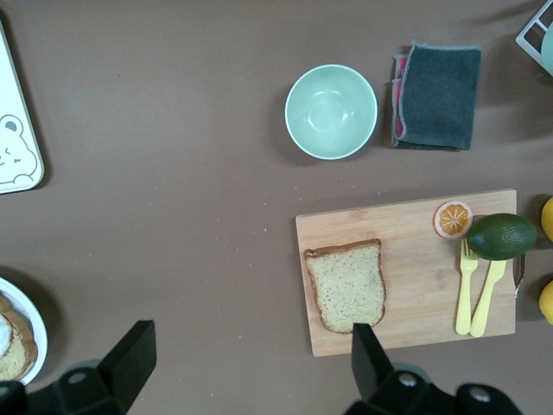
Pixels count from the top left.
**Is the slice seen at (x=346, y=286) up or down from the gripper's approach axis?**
down

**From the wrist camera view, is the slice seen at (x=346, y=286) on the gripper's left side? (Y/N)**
N

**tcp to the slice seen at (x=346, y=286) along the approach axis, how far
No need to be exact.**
approx. 0.34 meters

